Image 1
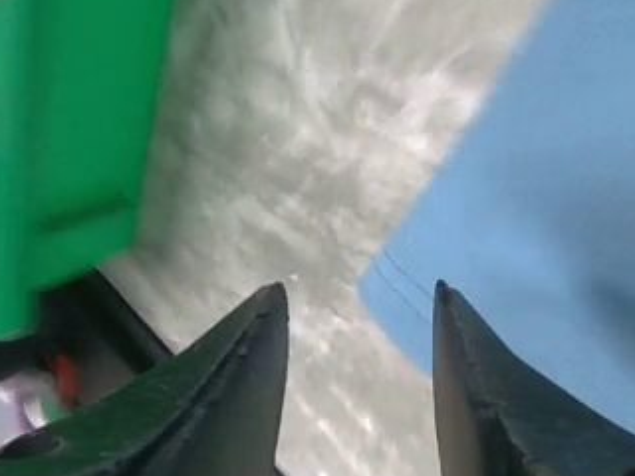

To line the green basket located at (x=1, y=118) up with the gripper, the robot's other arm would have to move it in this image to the right.
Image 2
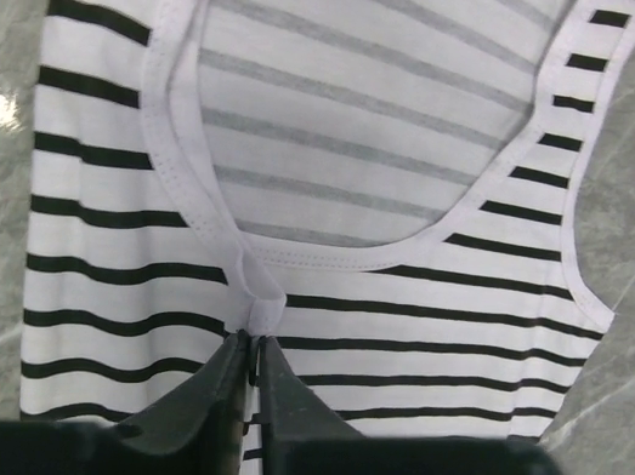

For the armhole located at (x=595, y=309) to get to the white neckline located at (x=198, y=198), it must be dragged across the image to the left.
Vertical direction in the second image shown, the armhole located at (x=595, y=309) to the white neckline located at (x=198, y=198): up.
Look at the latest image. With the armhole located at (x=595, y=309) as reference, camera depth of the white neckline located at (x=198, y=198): closer.
